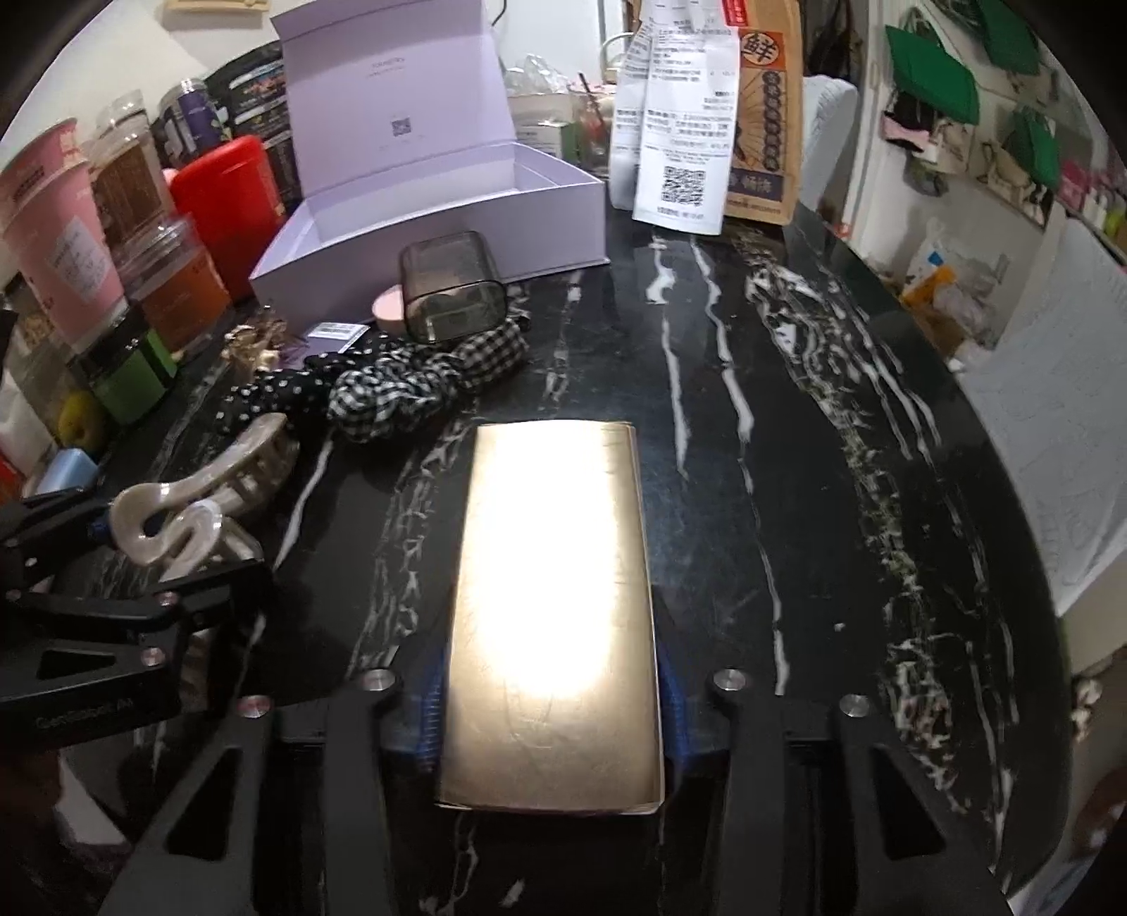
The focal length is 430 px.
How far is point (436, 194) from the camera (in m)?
0.359
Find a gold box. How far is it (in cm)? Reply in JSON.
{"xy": [553, 723], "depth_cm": 8.2}
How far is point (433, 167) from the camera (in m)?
0.336
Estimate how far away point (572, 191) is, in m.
0.215
